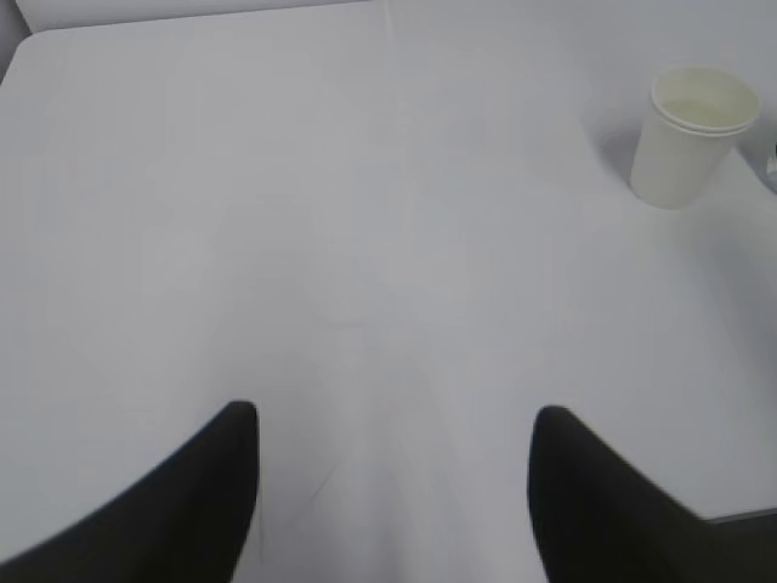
How far in the gripper's pointing direction does the cup @ (x=693, y=136) lie beyond the fingertips?
1: 0.307 m
2: 0.193 m
3: 0.076 m
4: 0.121 m
Answer:
1
lateral delta fingertips to the cup @ (x=693, y=136)
1: left 0.199 m
2: right 0.199 m
Answer:
2
wrist camera vertical offset from the gripper axis to the cup @ (x=693, y=136)
Give it in metres.
Answer:
up 0.013 m
